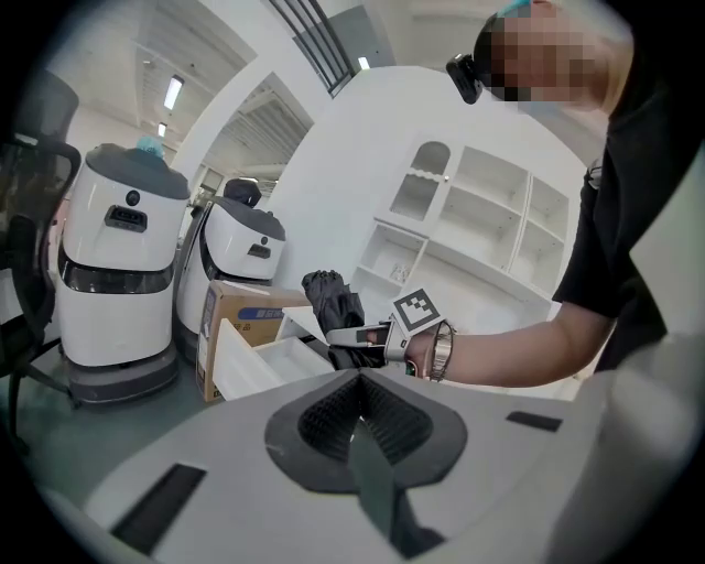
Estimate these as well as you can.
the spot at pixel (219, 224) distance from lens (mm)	740
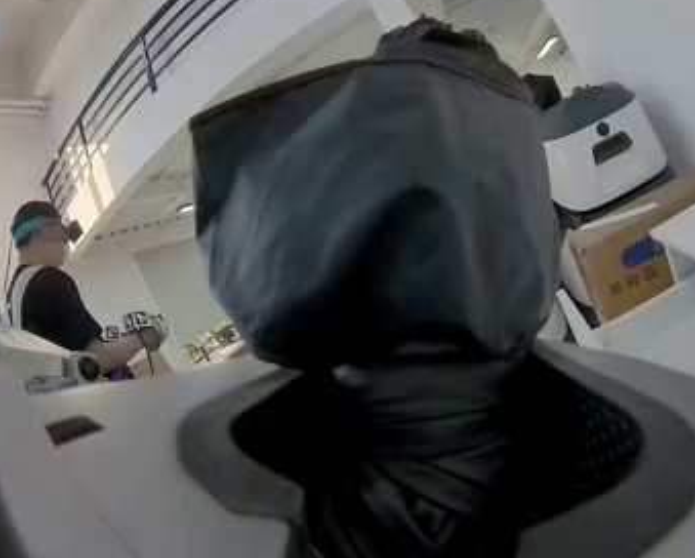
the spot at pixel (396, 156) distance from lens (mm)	66
